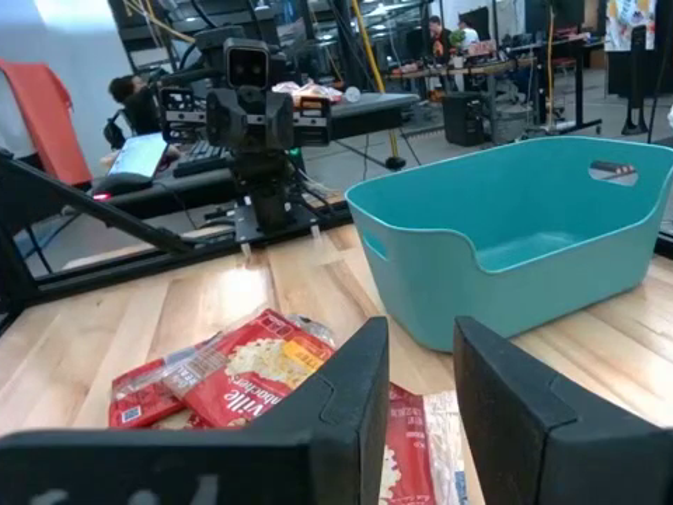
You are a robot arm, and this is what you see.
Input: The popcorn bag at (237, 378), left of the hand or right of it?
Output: Left.
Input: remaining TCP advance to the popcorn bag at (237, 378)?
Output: 18.5 cm.
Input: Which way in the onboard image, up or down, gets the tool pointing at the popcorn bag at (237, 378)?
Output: Down.
